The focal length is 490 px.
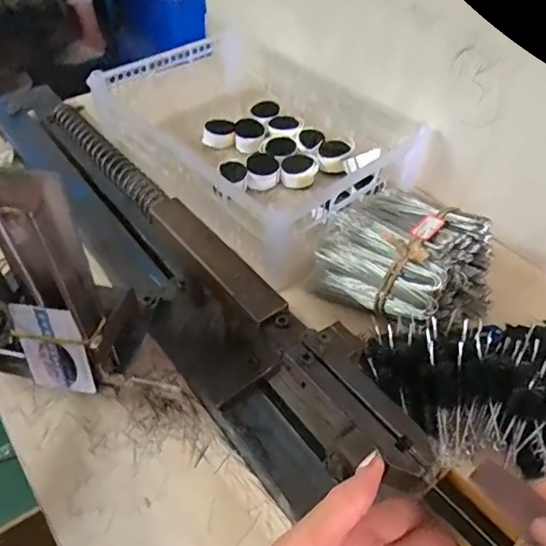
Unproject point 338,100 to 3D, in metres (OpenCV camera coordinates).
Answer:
(0.096, -0.255, 0.726)

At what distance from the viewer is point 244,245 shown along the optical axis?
0.59 m

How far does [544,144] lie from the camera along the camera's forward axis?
552 mm

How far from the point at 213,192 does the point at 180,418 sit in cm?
31.8

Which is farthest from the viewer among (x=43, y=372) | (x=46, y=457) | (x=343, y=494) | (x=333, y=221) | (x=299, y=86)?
(x=299, y=86)

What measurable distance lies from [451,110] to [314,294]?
280 mm

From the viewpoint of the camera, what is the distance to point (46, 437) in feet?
1.50

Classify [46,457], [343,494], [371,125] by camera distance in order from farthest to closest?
[371,125]
[46,457]
[343,494]

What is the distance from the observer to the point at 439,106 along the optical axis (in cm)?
60.6

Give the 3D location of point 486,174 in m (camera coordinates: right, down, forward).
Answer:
(0.272, -0.126, 0.626)

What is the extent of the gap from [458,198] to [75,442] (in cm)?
55.0

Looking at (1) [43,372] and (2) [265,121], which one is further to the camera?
(2) [265,121]

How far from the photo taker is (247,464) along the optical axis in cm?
43.7

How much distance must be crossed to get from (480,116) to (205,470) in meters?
0.49

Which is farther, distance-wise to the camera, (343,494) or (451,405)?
(451,405)

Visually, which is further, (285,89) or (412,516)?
(285,89)

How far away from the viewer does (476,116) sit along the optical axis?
0.58 metres

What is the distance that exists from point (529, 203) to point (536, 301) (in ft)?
0.39

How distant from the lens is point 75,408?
18.97 inches

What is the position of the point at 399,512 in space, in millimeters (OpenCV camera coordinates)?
(71, 134, 275)

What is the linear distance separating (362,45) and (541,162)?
11.14 inches

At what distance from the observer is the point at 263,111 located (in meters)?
0.77

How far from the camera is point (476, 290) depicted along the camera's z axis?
54.5 centimetres
